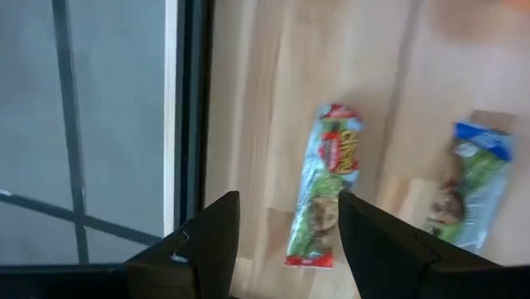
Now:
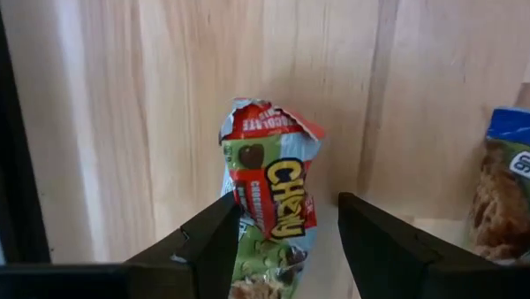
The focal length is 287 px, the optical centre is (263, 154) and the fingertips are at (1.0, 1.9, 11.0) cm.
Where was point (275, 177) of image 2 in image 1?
[343, 137]
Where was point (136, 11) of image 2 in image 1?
[277, 59]
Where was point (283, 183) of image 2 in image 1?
[347, 140]
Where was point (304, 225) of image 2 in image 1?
[352, 167]
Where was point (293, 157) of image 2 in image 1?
[353, 128]
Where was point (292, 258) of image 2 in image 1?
[345, 185]
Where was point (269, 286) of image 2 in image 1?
[333, 200]
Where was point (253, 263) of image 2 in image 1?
[324, 188]
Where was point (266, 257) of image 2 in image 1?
[331, 185]
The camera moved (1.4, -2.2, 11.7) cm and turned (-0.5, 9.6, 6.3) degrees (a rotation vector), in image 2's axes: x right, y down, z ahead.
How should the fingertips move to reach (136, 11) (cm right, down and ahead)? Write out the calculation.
Match in image 1: (277, 59)
Lens distortion: small
Without the rotation = (277, 59) rotated by (0.5, -9.6, -6.3) degrees = (218, 57)
Parallax in x = 218 - 136 = 82 px
Pixels from centre = 218 - 263 = -45 px
Depth = (focal length * move right - pixels from centre * move ahead) / parallax = (287 * 1.4 - (-45) * 11.7) / 82 = (401.8 - (-526.5)) / 82 = 928.3 / 82 = 11.3 cm
Right of the camera = (x - centre x) * depth / focal length = (136 - 263) * 11.3 / 287 = -5.0 cm
Down from the camera = (y - centre y) * depth / focal length = (11 - 154) * 11.3 / 287 = -5.6 cm
From the fingertips = (right, down, depth) - fingertips = (-5.0, -5.6, 11.3) - (1.0, 1.9, 11.0) = (-6.0, -7.5, 0.3) cm
Between the fingers? no
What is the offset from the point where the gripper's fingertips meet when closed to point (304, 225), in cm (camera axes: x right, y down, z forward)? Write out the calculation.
Match in image 1: (352, 167)
Lens distortion: small
Without the rotation = (352, 167) rotated by (0.5, -9.6, -6.3) degrees = (302, 157)
Parallax in y = 157 - 225 = -68 px
Pixels from centre = 157 - 154 = 3 px
Depth = (focal length * move down - pixels from centre * move ahead) / parallax = (287 * (-2.2) - 3 * 11.7) / (-68) = (-631.4 - 35.1) / (-68) = -666.5 / (-68) = 9.8 cm
Right of the camera = (x - centre x) * depth / focal length = (304 - 263) * 9.8 / 287 = 1.4 cm
Down from the camera = (y - centre y) * depth / focal length = (225 - 154) * 9.8 / 287 = 2.4 cm
From the fingertips = (right, down, depth) - fingertips = (1.4, 2.4, 9.8) - (1.0, 1.9, 11.0) = (0.4, 0.5, -1.2) cm
Between the fingers? yes
